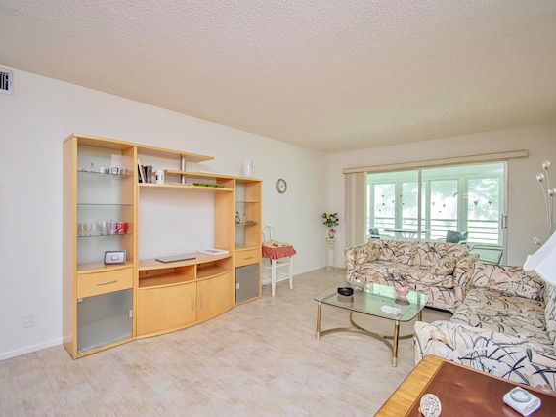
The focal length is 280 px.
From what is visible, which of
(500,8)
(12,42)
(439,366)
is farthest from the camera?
(12,42)

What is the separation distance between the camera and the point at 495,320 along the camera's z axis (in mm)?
2250

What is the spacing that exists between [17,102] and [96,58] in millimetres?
904

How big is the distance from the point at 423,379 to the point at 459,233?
14.5ft

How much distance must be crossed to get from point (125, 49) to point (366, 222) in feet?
16.3

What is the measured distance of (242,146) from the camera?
4.42m

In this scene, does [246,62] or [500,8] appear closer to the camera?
[500,8]

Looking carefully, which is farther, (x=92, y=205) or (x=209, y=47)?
(x=92, y=205)

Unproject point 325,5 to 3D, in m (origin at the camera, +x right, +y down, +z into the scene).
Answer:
(0.28, -1.20, 1.66)

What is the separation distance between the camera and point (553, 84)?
106 inches

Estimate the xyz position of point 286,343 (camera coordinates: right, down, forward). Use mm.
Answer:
(85, 1324, 2762)

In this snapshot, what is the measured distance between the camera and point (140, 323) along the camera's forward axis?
283 cm

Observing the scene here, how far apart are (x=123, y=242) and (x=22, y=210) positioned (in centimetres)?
87

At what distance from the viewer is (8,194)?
2458 millimetres

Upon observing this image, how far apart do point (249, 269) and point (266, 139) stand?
2214 millimetres

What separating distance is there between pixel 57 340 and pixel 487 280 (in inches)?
174

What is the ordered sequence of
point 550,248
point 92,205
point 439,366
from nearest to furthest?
1. point 550,248
2. point 439,366
3. point 92,205

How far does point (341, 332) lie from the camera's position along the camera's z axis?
9.88 feet

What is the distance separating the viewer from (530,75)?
98.8 inches

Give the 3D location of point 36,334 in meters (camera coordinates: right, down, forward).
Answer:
(-2.22, 1.16, 2.59)

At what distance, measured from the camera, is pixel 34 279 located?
2.58 metres

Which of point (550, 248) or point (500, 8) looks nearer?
point (550, 248)

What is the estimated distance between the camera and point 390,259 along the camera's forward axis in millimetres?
4545
